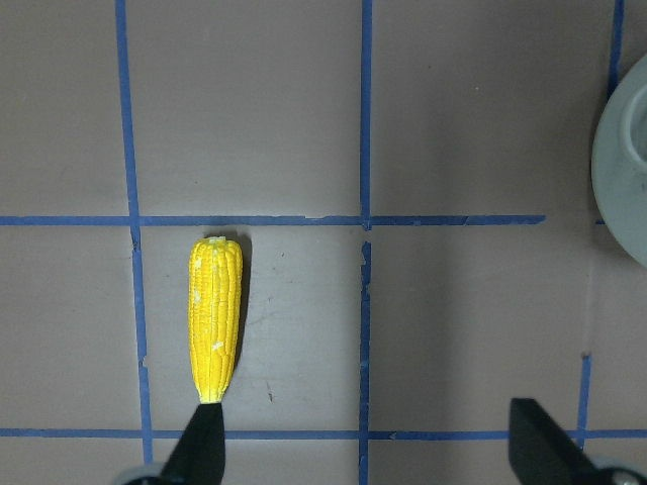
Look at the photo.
Prompt: tcp to the corn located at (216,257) along the approach axis, how far
Use mm. Format: JSON
Response: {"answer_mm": 286}

Prompt: Relative to my gripper, is the corn on the left or the right? Format: JSON
Response: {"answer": "left"}

Prompt: On the wrist camera, does the arm need to shift up or down to be pointed dead at the corn? Format: JSON
Response: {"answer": "up"}

